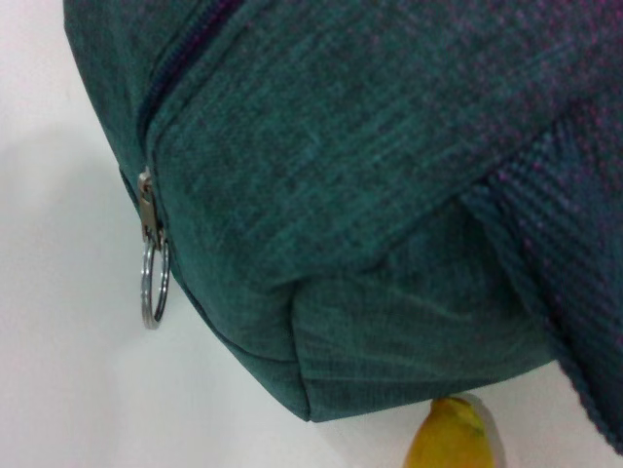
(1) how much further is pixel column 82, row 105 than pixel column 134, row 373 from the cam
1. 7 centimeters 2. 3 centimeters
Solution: 1
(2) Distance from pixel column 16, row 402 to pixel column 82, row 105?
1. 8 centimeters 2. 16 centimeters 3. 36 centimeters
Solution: 2
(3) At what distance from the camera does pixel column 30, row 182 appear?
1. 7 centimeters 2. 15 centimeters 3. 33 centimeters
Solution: 3
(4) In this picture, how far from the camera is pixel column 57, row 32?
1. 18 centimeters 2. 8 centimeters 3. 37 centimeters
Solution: 3
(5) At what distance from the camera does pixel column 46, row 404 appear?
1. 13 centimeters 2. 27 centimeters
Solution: 2
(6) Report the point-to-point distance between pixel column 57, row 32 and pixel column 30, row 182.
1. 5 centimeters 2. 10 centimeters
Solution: 2
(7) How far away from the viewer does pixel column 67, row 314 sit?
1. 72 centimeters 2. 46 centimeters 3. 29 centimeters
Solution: 3
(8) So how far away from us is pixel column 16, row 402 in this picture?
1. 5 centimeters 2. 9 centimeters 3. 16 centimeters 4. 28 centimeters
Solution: 4
